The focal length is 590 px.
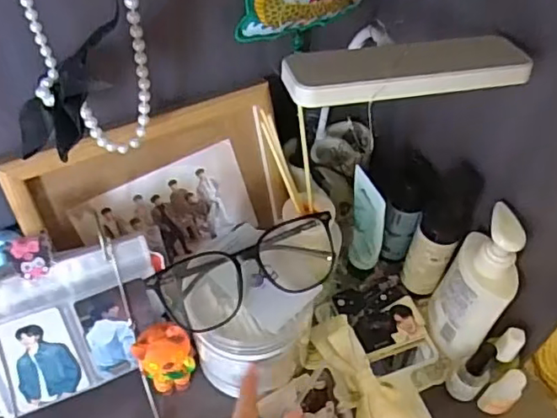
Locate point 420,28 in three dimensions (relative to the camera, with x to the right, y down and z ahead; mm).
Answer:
(108, -138, 447)

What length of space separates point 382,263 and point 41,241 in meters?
0.32

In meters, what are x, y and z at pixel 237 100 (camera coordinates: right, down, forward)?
(-0.036, -0.094, 0.511)

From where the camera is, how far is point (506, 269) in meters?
0.45

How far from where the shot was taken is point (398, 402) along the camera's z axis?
1.613ft

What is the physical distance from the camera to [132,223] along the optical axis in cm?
51.7

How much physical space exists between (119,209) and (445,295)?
11.36 inches

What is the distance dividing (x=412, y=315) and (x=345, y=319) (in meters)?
0.06

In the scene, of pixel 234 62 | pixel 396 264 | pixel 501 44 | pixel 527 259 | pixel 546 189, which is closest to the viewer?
pixel 501 44

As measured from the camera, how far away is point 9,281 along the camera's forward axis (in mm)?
428

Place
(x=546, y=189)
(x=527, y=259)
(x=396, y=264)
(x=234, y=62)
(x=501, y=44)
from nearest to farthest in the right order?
1. (x=501, y=44)
2. (x=546, y=189)
3. (x=527, y=259)
4. (x=234, y=62)
5. (x=396, y=264)

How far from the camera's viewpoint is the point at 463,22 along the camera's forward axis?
1.334ft

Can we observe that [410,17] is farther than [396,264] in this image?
No

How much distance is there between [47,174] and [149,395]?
0.20 m

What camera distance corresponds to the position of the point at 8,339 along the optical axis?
436mm

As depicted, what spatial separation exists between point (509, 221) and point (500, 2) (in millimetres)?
153

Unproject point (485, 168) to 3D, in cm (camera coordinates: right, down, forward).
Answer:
(16.0, -3.1, 45.0)

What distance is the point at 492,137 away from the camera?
0.43 metres

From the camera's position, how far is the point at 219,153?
522 mm

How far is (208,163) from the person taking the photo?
0.52m

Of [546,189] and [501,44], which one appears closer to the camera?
[501,44]

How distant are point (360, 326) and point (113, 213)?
0.24 meters

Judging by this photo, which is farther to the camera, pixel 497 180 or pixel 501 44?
pixel 497 180
